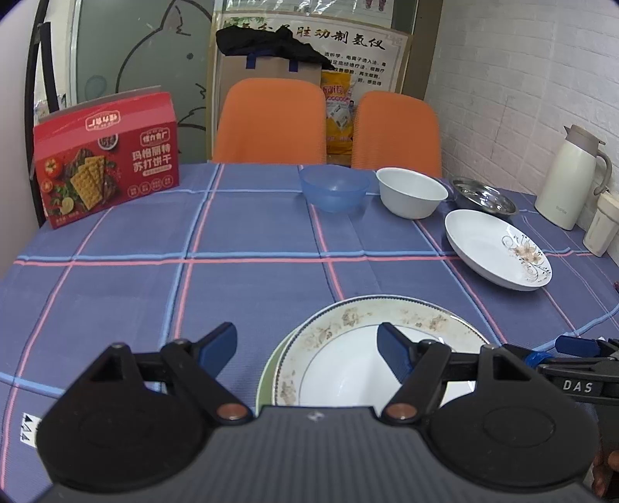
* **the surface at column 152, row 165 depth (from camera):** 36 centimetres
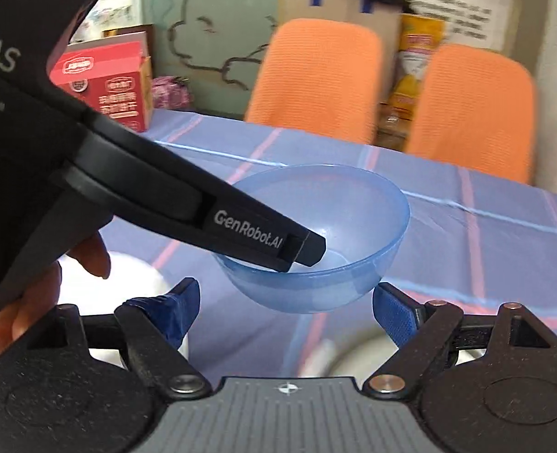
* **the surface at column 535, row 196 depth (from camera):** 41 centimetres
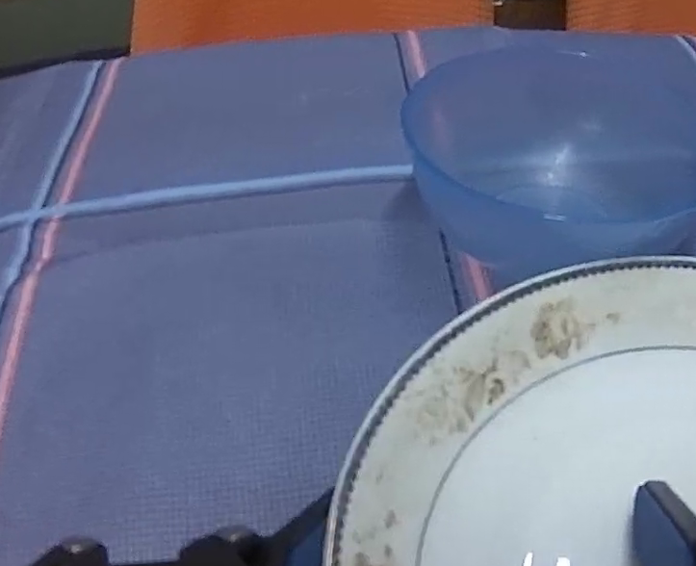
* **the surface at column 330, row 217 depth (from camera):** 24 centimetres
